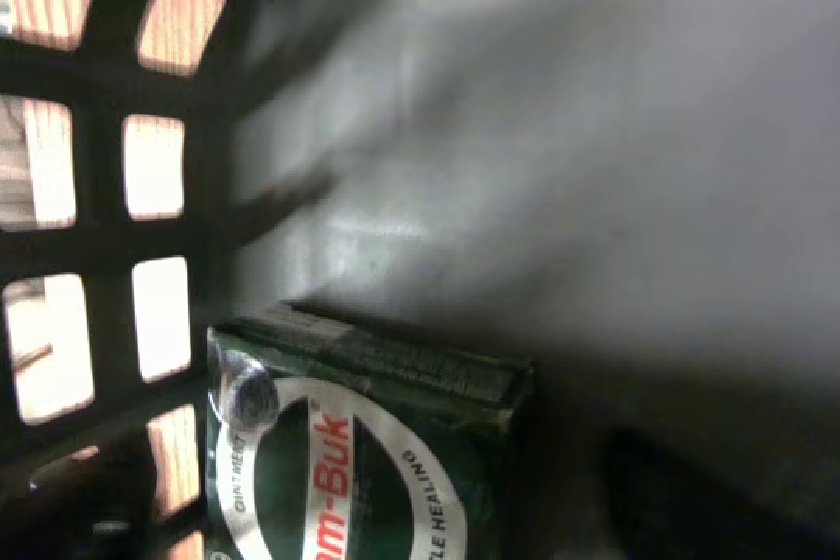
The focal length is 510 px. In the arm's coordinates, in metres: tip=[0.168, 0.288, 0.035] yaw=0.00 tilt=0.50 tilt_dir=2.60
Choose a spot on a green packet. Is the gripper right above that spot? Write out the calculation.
Green packet: at (364, 479)
Going straight down, the gripper lands at: (372, 459)
Gap right in the image ≈ 0.000 m
Gap up in the image ≈ -0.003 m
Image right, in the arm's axes = (cos(yaw), sin(yaw)) = (cos(0.00), sin(0.00)) = (1.000, 0.000)
Image up, in the arm's axes = (-sin(yaw), cos(yaw)) = (0.000, 1.000)
Move = gap right · image right + gap up · image up = 0.000 · (1.000, 0.000) + (-0.003) · (0.000, 1.000) = (0.000, -0.003) m
New position = tip + move = (0.168, 0.288) + (0.000, -0.003) = (0.168, 0.285) m
Distance to move = √(0.000² + (-0.003)²) = 0.003 m
Lined up (within 0.02 m)? 0.003 < 0.02, so yes
